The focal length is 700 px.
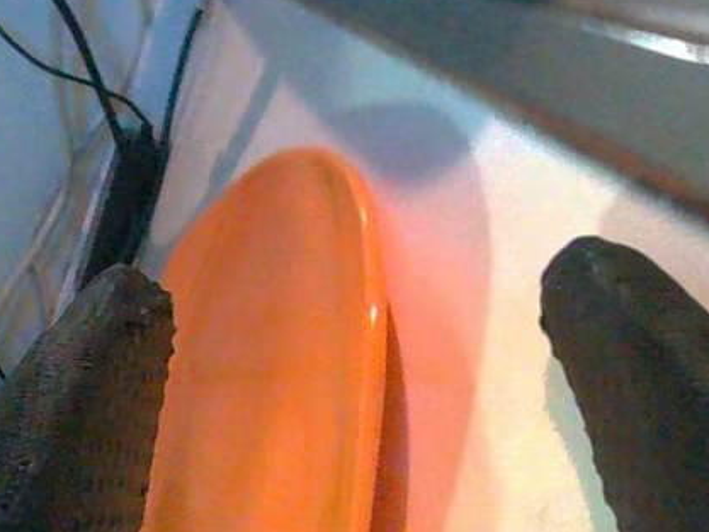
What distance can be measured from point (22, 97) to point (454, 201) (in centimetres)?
43.4

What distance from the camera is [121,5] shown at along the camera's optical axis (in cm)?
49.2

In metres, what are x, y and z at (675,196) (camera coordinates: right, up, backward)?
(0.049, 0.011, -0.107)

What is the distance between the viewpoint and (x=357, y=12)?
24.7 centimetres

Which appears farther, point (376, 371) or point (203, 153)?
point (203, 153)

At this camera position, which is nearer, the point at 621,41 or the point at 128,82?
the point at 621,41

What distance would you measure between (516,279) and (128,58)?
45.7cm

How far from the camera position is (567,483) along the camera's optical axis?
0.114 metres

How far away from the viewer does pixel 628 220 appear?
114mm

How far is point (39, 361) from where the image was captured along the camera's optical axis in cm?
7.5

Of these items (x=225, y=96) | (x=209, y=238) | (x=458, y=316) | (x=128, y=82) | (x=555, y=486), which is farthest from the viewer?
(x=128, y=82)

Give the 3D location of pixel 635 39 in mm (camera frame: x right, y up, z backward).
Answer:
(49, 40, -122)

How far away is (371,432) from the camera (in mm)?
149

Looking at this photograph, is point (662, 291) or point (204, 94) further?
point (204, 94)

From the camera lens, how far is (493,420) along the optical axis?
5.25 inches

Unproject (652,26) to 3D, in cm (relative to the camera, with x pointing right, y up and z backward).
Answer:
(5.1, 4.1, -11.9)

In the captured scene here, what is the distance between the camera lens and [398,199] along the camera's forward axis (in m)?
0.183

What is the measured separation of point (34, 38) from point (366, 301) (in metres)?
0.415

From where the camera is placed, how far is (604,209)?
0.119 m

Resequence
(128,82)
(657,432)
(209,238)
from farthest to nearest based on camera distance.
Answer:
(128,82), (209,238), (657,432)

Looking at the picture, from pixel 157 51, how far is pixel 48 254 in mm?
194

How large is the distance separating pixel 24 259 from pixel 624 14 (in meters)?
0.540

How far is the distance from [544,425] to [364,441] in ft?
0.139
